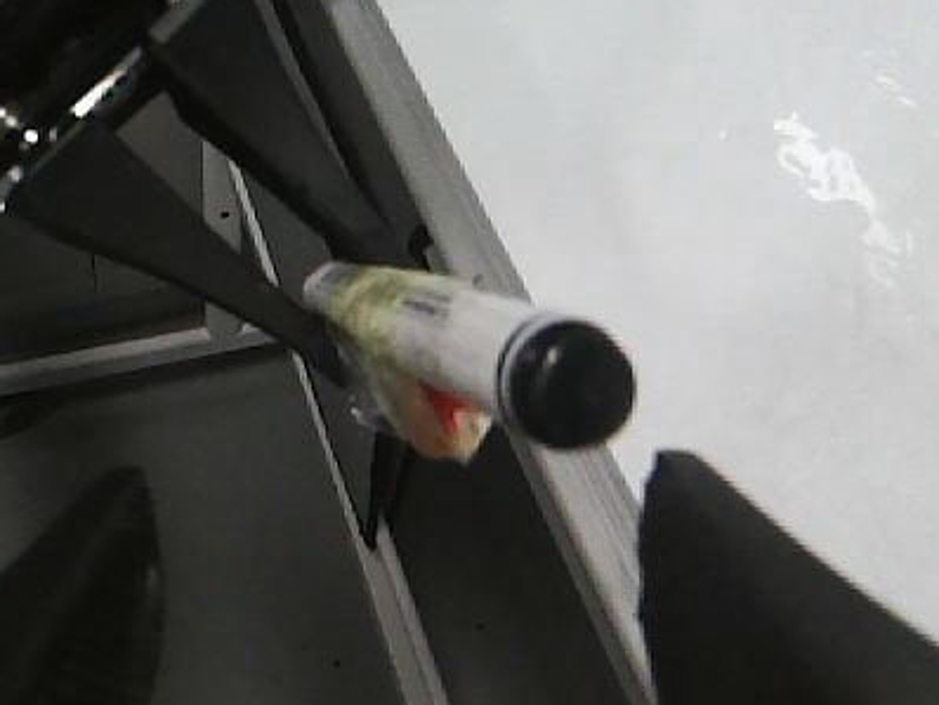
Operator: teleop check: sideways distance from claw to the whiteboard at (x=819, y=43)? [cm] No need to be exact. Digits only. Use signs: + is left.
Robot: -11
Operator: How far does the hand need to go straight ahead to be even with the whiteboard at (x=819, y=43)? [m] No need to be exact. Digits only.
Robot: 0.20
